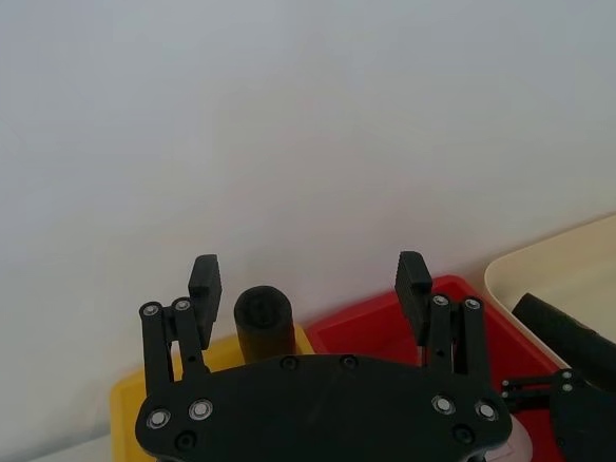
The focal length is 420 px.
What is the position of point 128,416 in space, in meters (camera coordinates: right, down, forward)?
(-0.158, 0.163, 0.359)

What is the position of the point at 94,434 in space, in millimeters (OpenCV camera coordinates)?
(-223, 212, 424)

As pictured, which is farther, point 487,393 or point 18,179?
point 18,179

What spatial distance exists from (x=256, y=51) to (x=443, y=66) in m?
0.149

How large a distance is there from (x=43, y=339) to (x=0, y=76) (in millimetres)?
215

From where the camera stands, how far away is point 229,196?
1.063 ft

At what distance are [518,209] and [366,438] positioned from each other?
0.423 metres

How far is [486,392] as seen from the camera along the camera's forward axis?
0.112 m

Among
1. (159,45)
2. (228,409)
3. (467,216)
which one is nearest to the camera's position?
(228,409)

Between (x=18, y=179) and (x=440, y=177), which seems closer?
(x=18, y=179)

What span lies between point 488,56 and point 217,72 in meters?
0.218

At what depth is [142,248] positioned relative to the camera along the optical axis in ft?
1.066

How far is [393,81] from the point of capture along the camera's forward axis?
0.314m

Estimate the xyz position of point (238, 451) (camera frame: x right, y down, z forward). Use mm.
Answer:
(-16, 52, 97)

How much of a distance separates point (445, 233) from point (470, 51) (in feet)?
0.586

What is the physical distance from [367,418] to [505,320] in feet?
1.139

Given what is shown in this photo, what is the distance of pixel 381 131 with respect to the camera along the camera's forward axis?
0.332m

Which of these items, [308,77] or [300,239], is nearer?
[308,77]

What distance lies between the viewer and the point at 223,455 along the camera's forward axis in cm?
9.6

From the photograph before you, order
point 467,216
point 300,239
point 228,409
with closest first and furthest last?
1. point 228,409
2. point 300,239
3. point 467,216

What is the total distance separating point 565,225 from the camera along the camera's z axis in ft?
1.660

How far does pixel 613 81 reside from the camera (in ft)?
1.322

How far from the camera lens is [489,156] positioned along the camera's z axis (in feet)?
1.300
